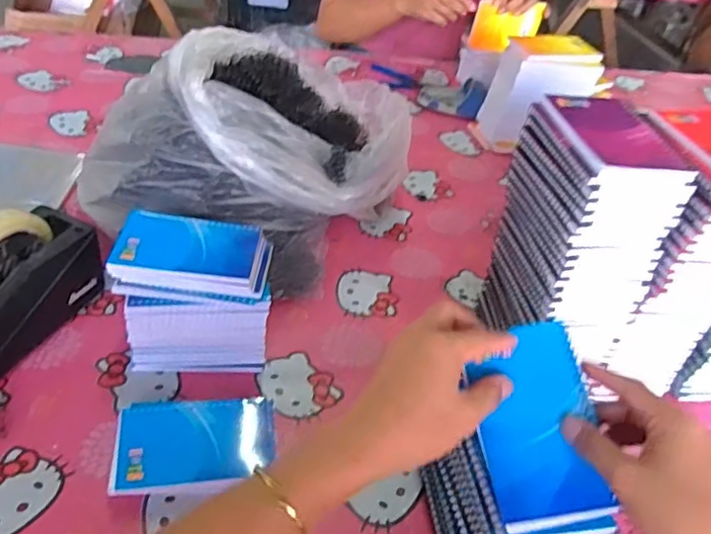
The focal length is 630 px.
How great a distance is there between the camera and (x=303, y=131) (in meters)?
0.730

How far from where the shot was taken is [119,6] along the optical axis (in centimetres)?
255.0

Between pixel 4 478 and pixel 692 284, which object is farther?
pixel 692 284

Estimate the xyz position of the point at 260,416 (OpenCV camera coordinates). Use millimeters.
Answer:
(-88, 137, 575)

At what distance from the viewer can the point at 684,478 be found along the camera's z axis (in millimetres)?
364

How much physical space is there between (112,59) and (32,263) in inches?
28.22

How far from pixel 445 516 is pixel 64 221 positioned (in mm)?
484

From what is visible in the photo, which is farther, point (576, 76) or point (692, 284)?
point (576, 76)

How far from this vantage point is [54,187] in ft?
2.700

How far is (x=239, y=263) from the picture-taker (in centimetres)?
59.2

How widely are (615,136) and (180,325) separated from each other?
0.432 metres

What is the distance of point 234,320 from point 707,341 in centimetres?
48.0

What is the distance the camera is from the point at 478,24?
1.229 meters

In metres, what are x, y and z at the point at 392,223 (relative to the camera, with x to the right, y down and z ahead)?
(0.052, -0.061, 0.888)

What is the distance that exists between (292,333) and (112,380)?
196 mm

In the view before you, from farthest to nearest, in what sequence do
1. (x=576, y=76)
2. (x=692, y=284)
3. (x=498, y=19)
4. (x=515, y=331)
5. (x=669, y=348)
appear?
(x=498, y=19)
(x=576, y=76)
(x=669, y=348)
(x=692, y=284)
(x=515, y=331)

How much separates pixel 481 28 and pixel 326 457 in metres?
1.069

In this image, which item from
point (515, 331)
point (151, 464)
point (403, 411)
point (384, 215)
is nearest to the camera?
point (403, 411)

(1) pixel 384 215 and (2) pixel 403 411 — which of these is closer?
(2) pixel 403 411

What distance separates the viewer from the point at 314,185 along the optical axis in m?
0.717

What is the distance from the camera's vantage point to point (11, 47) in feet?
3.832

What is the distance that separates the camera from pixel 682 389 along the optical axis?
0.707 m

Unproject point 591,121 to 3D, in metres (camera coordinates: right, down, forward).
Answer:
(0.209, -0.130, 0.564)
